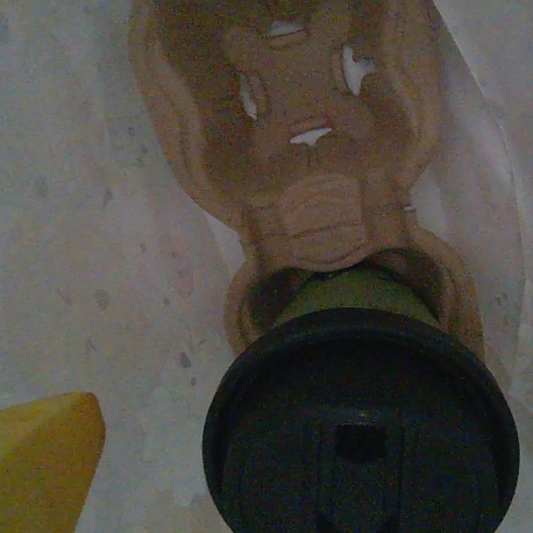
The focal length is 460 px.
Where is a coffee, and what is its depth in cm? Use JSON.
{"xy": [360, 428], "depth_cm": 11.0}
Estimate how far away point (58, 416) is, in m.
0.081
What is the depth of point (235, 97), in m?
0.205
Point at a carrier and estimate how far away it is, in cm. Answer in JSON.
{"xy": [301, 126], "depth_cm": 21.1}
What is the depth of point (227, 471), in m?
0.118
